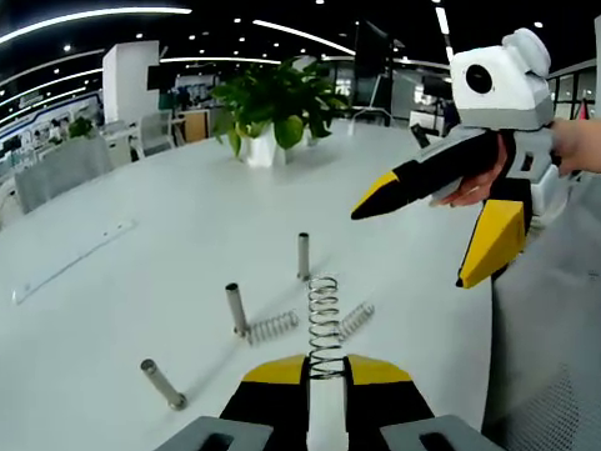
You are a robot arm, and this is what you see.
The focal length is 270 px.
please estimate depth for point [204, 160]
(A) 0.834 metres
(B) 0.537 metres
A
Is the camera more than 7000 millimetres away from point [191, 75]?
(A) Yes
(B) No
B
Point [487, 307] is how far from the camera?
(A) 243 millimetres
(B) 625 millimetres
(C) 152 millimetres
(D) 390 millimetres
A
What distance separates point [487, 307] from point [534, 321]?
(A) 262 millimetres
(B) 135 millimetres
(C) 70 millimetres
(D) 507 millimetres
C
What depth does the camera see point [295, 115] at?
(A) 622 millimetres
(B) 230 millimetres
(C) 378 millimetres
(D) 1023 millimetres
A
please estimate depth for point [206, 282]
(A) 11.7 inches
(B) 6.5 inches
A
